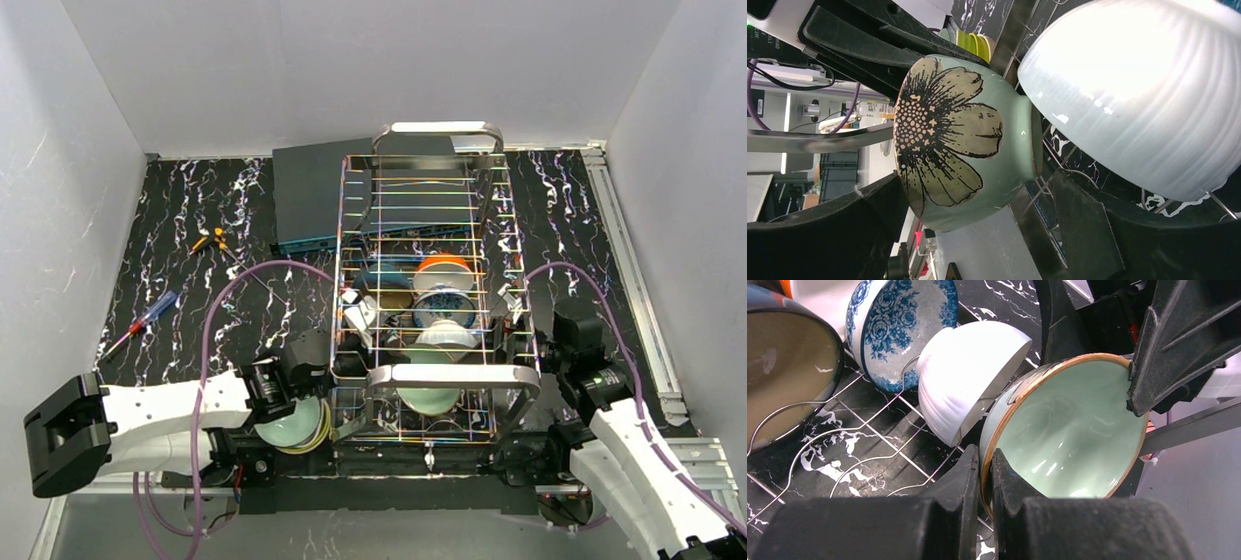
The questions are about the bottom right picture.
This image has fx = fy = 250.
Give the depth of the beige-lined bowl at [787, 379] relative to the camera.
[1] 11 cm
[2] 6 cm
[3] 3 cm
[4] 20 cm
4
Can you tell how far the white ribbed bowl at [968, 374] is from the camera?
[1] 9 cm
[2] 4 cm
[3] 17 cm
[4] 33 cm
3
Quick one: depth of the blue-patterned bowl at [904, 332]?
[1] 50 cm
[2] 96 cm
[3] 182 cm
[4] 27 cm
4
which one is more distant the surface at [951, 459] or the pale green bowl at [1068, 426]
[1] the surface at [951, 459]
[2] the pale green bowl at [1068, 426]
1
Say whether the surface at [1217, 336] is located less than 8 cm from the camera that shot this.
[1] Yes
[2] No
2
